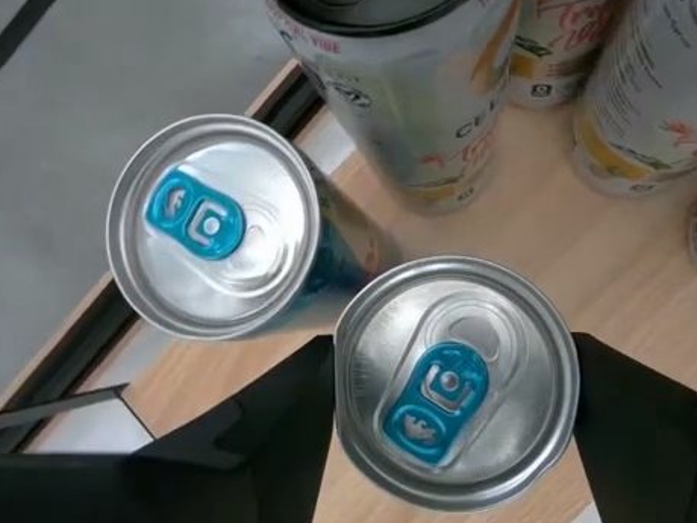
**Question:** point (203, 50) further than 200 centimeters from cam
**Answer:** no

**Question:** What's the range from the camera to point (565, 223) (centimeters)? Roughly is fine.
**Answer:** 22 centimeters

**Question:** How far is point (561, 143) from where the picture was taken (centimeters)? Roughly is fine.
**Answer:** 22 centimeters

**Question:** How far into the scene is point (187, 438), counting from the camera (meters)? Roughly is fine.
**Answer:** 0.06 meters

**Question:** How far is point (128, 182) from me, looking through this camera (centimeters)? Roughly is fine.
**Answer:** 12 centimeters

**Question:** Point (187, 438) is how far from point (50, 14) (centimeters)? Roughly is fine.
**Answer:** 165 centimeters

